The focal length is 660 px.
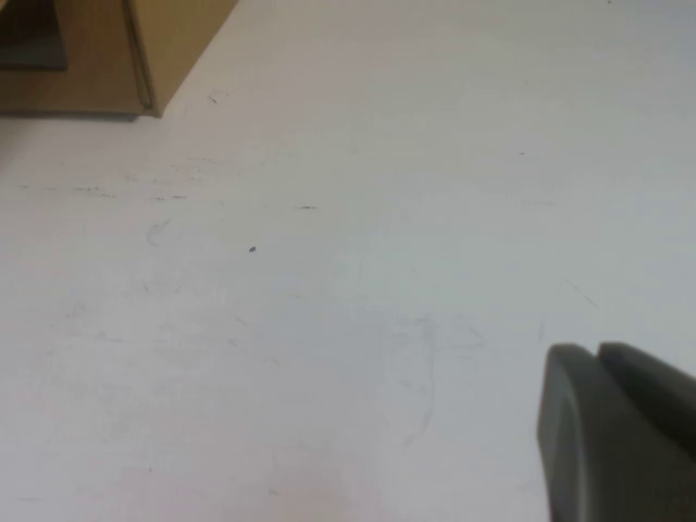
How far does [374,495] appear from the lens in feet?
0.815

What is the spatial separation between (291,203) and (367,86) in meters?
0.164

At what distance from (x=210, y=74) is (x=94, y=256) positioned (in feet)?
0.756

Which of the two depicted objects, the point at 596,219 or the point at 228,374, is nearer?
the point at 228,374

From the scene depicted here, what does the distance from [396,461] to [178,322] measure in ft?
0.417

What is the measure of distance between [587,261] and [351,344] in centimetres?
13.8

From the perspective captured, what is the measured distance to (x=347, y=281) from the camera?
340 mm

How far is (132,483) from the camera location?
254 millimetres

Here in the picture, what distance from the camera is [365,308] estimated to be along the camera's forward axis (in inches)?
12.78

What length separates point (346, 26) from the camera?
0.605 meters

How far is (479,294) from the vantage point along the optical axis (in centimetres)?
33.1

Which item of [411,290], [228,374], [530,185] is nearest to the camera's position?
[228,374]

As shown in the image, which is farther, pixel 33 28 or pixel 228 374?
pixel 33 28

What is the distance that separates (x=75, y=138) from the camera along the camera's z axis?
0.456 meters

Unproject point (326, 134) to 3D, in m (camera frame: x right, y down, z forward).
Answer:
(-0.009, -0.093, 0.455)

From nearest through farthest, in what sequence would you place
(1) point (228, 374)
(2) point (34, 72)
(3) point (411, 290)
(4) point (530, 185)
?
(1) point (228, 374) → (3) point (411, 290) → (4) point (530, 185) → (2) point (34, 72)

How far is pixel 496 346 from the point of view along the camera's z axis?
0.304m

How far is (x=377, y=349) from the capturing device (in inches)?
11.96

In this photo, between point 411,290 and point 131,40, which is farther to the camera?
point 131,40

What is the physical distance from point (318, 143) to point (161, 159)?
0.104 meters

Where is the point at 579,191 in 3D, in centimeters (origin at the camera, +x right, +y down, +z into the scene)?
(14.4, -4.6, 39.8)

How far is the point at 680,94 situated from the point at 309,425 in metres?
0.396

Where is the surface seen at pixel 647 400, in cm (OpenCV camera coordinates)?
(4.3, 1.8, 9.2)
